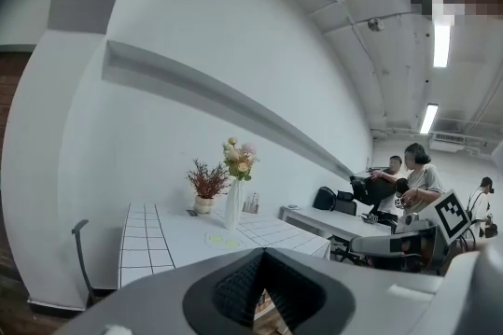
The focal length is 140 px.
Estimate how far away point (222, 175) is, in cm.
70.4
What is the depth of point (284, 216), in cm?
142.2
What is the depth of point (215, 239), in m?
0.46
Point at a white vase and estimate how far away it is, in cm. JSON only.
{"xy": [235, 194], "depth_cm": 55.4}
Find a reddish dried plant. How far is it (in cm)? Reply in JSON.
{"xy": [208, 183], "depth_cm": 66.8}
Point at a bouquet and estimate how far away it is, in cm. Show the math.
Position in the image: (240, 160)
Edges: (231, 175), (243, 145)
Apparent size = √((243 − 231)² + (175 − 145)²) = 32 px
Actual size ≈ 12.7 cm
Depth = focal length × actual size / apparent size = 140 × 12.7 / 32 = 55.6 cm
